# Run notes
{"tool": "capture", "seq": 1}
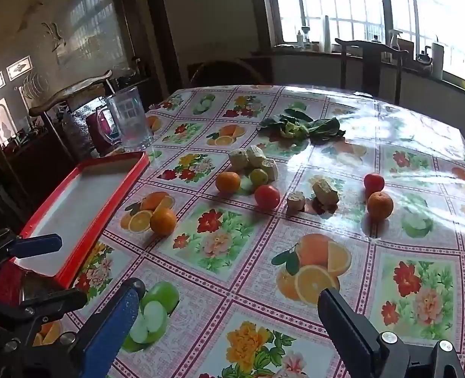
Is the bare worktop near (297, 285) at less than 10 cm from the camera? No.
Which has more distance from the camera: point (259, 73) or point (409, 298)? point (259, 73)
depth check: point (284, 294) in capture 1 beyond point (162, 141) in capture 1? No.
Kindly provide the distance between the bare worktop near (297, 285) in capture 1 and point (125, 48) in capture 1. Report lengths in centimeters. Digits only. 202.8
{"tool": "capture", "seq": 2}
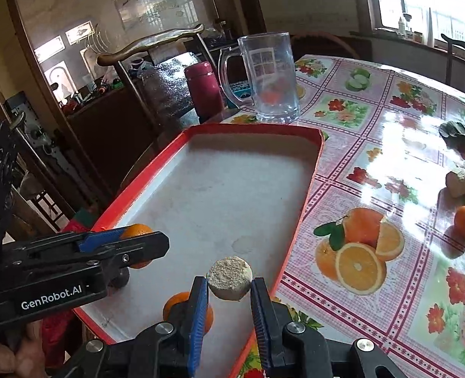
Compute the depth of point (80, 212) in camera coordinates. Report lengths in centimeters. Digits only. 64.6
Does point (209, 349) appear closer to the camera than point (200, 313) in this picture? No.
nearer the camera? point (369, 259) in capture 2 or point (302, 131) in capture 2 point (369, 259) in capture 2
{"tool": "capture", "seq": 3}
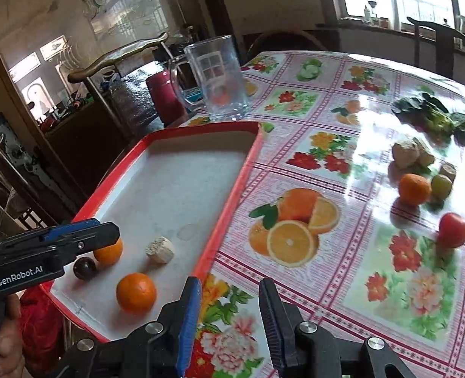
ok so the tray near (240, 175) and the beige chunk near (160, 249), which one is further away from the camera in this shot tray
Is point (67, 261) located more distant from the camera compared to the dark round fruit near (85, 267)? No.
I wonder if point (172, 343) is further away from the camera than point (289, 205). No.
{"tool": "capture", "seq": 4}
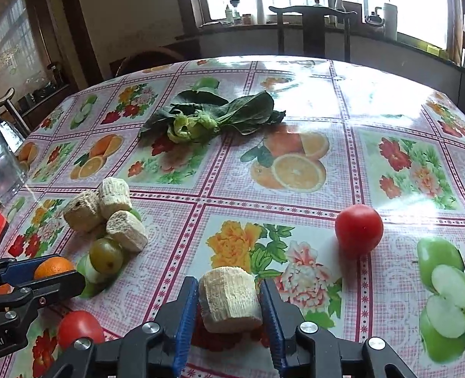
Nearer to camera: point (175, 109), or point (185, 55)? point (175, 109)
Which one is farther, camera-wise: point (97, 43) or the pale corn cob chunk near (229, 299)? point (97, 43)
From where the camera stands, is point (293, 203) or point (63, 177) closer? point (293, 203)
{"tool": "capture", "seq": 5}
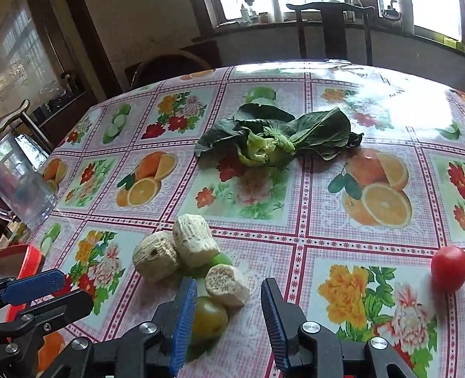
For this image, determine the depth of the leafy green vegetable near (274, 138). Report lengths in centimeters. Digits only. 21.3
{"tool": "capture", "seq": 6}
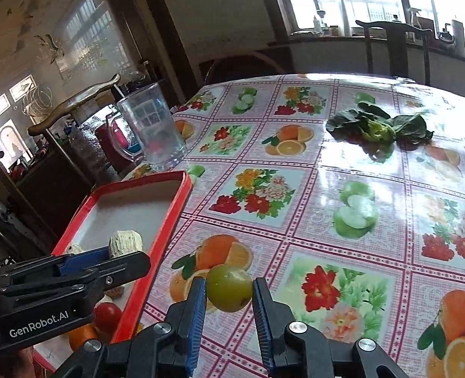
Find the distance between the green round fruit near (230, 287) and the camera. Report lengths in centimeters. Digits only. 11.3
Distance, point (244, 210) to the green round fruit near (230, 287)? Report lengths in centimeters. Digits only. 16.2
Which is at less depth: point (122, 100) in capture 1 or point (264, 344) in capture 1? point (264, 344) in capture 1
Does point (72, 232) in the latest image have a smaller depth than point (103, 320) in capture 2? No.
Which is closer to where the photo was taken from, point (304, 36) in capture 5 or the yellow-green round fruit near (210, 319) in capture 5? yellow-green round fruit near (210, 319) in capture 5
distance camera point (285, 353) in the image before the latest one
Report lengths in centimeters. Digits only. 6.3
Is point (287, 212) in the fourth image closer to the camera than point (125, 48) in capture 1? Yes.
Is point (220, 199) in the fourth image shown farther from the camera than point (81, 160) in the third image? No.
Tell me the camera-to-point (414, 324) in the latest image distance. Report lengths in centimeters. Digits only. 11.7
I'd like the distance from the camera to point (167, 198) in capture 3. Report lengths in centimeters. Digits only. 28.0
